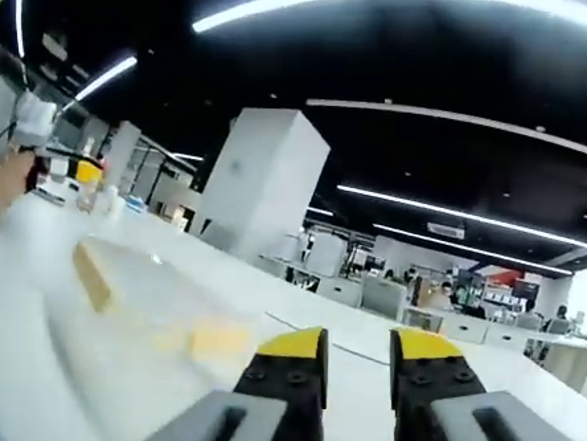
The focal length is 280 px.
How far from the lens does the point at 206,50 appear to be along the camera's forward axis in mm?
2892

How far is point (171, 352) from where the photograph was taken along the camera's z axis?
25.9 cm

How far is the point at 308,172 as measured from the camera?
12.380ft

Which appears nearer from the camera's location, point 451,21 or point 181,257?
point 181,257

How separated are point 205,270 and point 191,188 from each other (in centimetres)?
336.0

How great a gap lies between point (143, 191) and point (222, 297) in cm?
601.0

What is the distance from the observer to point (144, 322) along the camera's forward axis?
11.75 inches

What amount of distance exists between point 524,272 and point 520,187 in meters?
2.30

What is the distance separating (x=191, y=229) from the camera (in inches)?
140.90

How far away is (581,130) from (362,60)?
2.27 meters

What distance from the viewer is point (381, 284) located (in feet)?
6.91

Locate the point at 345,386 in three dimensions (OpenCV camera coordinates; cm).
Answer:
(5.7, 21.9, 31.8)

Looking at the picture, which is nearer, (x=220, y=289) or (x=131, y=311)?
(x=131, y=311)

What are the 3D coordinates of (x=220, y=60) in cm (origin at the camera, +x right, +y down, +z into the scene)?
(-101.9, -193.4, 299.4)

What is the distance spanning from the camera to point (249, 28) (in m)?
2.33

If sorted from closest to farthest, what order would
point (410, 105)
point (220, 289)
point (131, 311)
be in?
point (131, 311) → point (220, 289) → point (410, 105)

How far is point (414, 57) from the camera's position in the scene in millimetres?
1935

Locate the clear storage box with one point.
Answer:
(144, 309)
